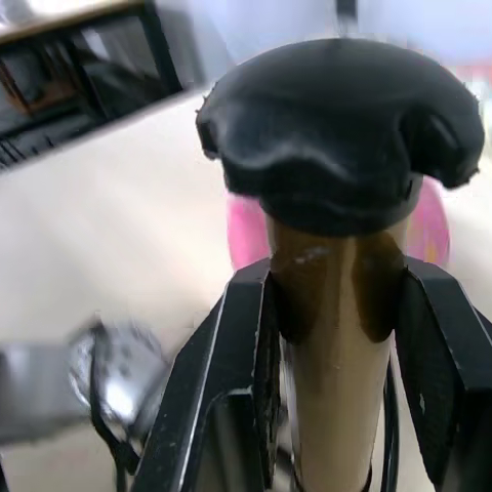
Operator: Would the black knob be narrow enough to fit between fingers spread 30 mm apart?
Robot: No.
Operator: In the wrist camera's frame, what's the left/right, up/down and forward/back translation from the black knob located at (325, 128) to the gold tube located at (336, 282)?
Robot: Right by 3 mm, down by 24 mm and forward by 15 mm.
